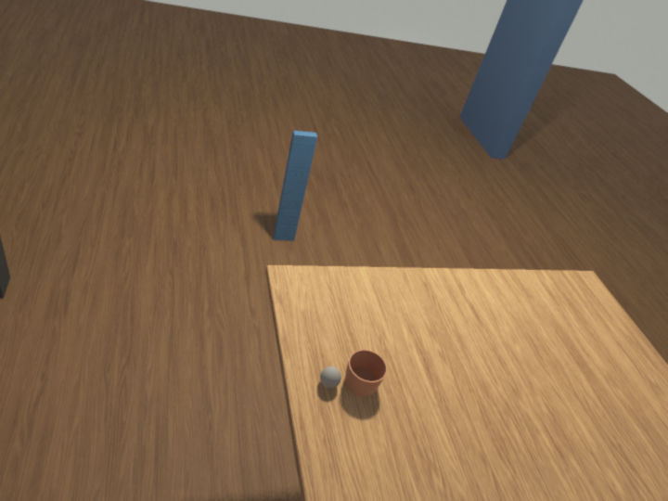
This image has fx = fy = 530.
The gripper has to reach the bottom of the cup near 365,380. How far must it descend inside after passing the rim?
roughly 54 mm

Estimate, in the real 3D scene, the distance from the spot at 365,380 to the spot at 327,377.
roughly 78 mm

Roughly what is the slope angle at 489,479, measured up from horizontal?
roughly 0 degrees

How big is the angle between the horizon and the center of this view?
roughly 39 degrees

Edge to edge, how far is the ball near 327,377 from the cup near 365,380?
roughly 11 mm

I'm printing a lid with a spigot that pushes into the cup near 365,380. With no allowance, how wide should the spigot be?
roughly 79 mm

